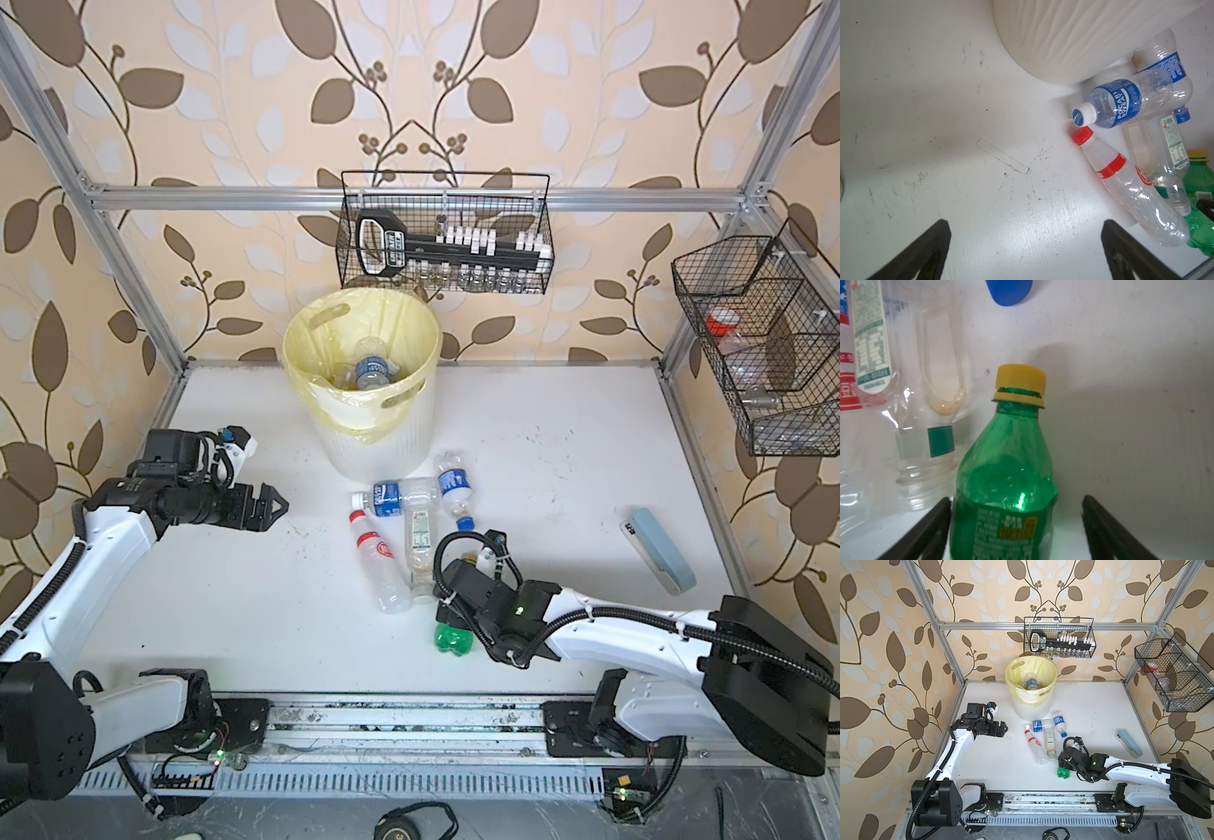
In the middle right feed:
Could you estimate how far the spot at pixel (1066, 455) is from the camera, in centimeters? 12.1 centimeters
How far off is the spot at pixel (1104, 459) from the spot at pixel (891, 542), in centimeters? 22.9 centimeters
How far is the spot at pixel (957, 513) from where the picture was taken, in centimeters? 7.2 centimeters
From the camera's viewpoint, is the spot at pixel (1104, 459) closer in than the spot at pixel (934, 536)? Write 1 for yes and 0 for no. 0
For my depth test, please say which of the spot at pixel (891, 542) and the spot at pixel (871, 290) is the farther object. the spot at pixel (891, 542)
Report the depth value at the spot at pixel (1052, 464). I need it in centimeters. 12.3 centimeters
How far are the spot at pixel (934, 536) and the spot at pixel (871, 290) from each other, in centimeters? 14.7 centimeters
